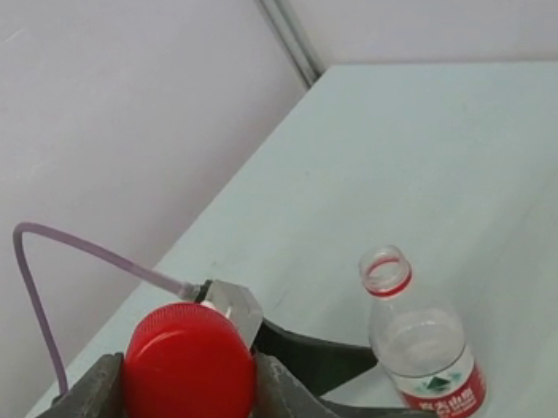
The bottle stays where it is. Does the small round red plastic cap at pixel x=189, y=366 need to be moved left or right to reach it?
right
Is the bottle too wide to fit in the gripper, which opens to 30 mm? Yes or no?
yes
When the small round red plastic cap at pixel x=189, y=366 is the comparison point, does the bottle sit closer to the camera or farther from it?
farther
